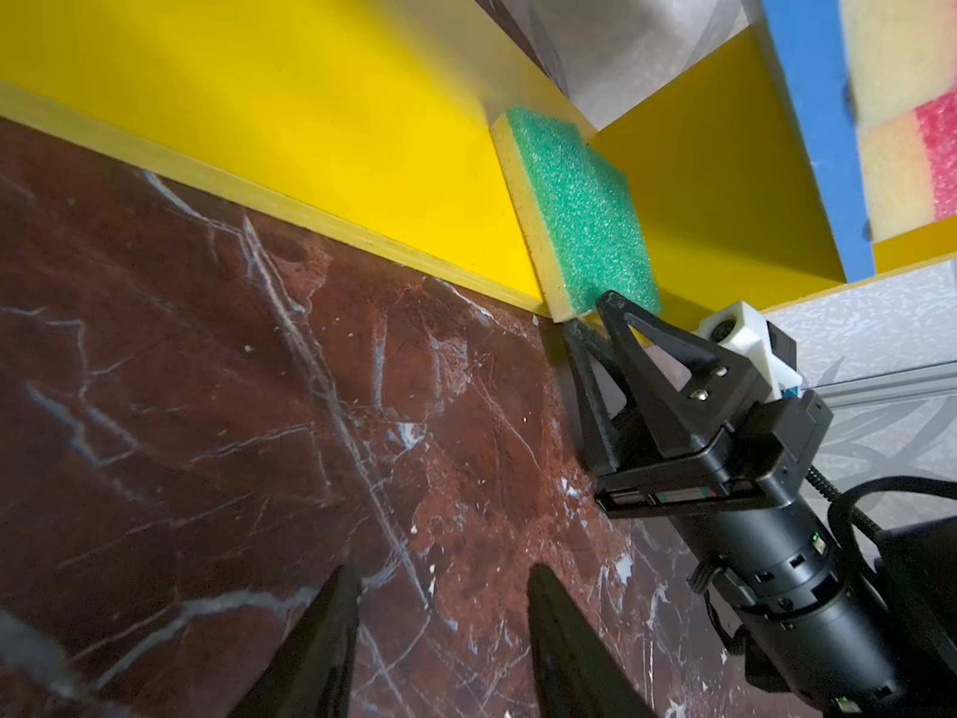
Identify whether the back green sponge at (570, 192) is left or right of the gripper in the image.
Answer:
right
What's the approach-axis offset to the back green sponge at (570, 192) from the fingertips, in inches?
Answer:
approx. 7.9 in
